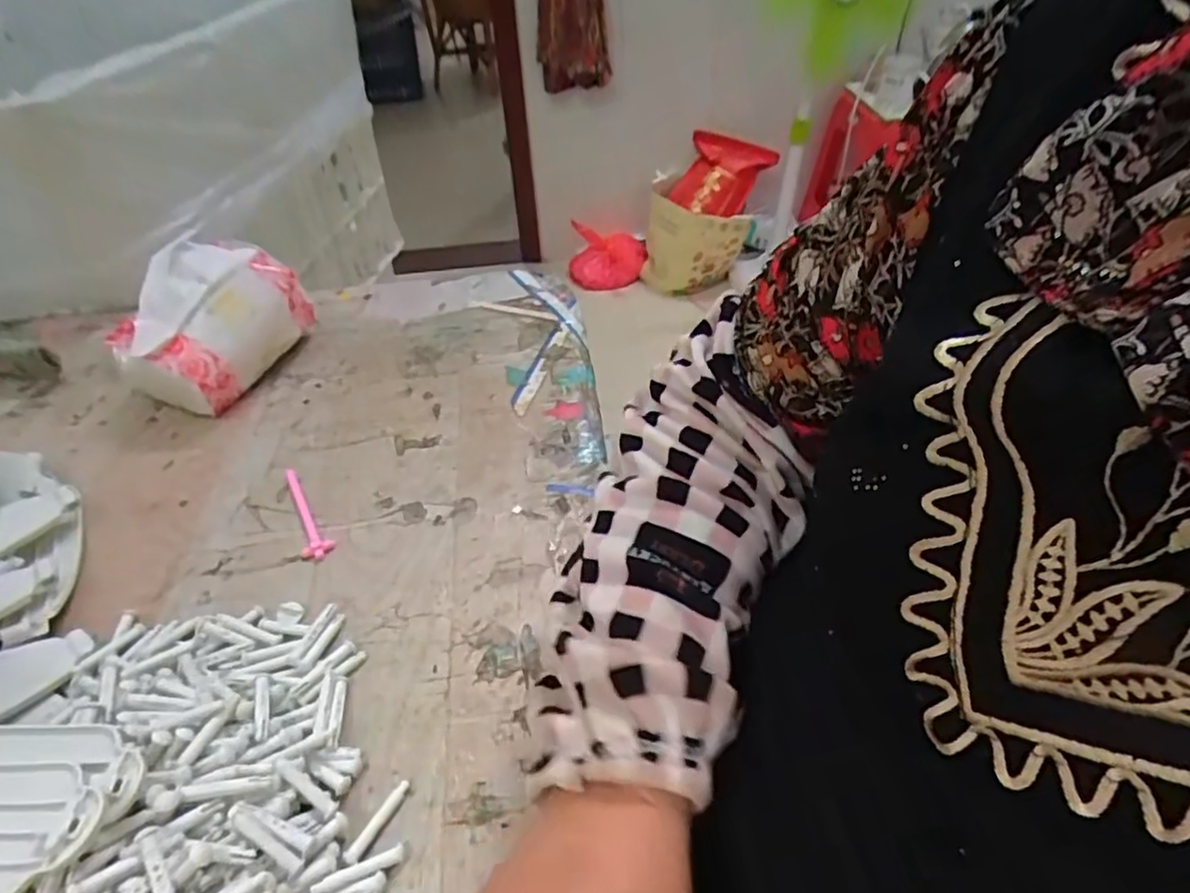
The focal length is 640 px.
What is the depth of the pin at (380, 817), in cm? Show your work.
Opposite edges: (410, 782), (344, 864)
Real size ≈ 4.9 cm
Size in the image = √((410 - 344)² + (864 - 782)²) = 105 px
Distance = focal length · real size / size in the image = 640 · 4.9 / 105 = 29.9 cm
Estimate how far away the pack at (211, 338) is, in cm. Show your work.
Opposite edges: (134, 387), (272, 255)
Real size ≈ 15.3 cm
Size in the image = √((272 - 134)² + (387 - 255)²) = 191 px
Distance = focal length · real size / size in the image = 640 · 15.3 / 191 = 51.3 cm
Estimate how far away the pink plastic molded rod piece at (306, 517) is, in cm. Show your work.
Opposite edges: (293, 470), (312, 560)
Real size ≈ 6.1 cm
Size in the image = √((312 - 293)² + (560 - 470)²) = 92 px
Distance = focal length · real size / size in the image = 640 · 6.1 / 92 = 42.4 cm
